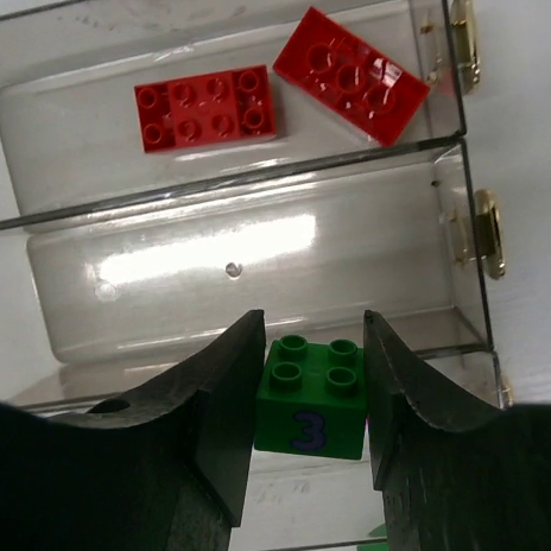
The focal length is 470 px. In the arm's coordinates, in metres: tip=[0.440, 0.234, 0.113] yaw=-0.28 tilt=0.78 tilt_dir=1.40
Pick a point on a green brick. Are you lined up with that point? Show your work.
Green brick: pixel (311, 393)
Spot straight below the gripper: (340, 282)
Offset right in the picture ≈ 0.003 m
Offset up in the picture ≈ -0.015 m
Picture right, in the arm's axes = (cos(yaw), sin(yaw)) = (cos(-0.28), sin(-0.28)) = (0.961, -0.276)
Picture up, in the arm's axes = (-sin(yaw), cos(yaw)) = (0.276, 0.961)
Move = offset right · picture right + offset up · picture up = 0.003 · (0.961, -0.276) + (-0.015) · (0.276, 0.961) = (-0.001, -0.015) m
New position = tip + move = (0.440, 0.234) + (-0.001, -0.015) = (0.439, 0.219) m
Distance to move = √((-0.001)² + (-0.015)²) = 0.015 m
Lined up (within 0.02 m)? 0.015 < 0.02, so yes
